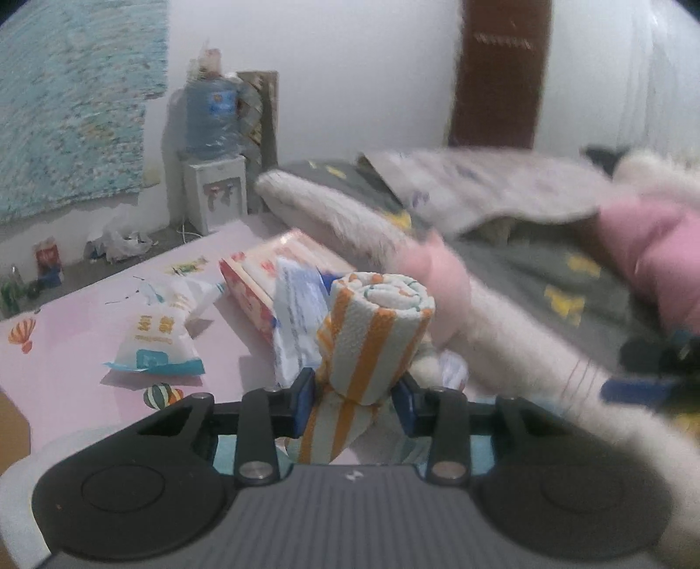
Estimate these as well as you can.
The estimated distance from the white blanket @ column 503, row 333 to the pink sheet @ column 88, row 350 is 44.8 cm.
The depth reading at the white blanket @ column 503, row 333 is 28.5 cm.
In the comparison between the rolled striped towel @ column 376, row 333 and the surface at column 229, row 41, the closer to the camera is the rolled striped towel @ column 376, row 333.
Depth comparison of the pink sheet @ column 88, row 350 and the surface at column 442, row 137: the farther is the surface at column 442, row 137.
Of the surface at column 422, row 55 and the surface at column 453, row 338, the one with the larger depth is the surface at column 422, row 55.
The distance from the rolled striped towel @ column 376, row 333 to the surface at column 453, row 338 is 22.5 cm.
